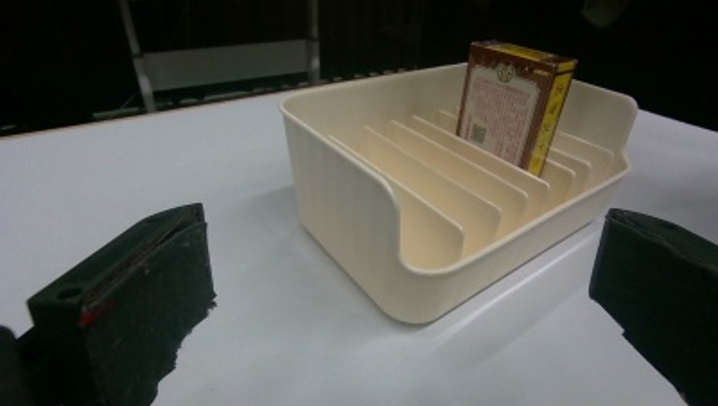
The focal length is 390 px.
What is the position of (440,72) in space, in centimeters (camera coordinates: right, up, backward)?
(6.6, 10.5, -31.3)

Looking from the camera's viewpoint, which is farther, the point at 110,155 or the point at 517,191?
the point at 110,155

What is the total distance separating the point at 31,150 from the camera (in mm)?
369

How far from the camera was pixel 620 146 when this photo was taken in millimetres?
283

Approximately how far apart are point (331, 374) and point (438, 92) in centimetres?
23.1

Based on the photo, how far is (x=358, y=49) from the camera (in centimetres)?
195.8

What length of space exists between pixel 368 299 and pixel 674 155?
0.40 meters

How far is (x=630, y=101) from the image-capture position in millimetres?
275

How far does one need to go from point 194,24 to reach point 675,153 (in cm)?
167.5

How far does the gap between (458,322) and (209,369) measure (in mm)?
135

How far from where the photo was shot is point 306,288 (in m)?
0.24

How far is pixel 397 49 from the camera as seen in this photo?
2.02 metres

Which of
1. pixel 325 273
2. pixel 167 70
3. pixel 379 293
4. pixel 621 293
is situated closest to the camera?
pixel 621 293

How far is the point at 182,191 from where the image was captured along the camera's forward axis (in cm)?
32.2

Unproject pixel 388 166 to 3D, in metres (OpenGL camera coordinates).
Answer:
(0.021, 0.025, -0.272)

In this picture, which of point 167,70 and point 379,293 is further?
point 167,70

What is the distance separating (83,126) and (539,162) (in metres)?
0.45

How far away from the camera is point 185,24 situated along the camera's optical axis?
5.138 feet

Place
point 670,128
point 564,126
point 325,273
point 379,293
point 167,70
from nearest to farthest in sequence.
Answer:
point 379,293
point 325,273
point 564,126
point 670,128
point 167,70

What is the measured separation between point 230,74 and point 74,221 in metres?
1.63

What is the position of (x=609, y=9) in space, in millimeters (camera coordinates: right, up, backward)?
(122, 94, -187)

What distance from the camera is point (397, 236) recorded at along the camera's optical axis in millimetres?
176

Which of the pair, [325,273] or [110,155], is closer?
[325,273]
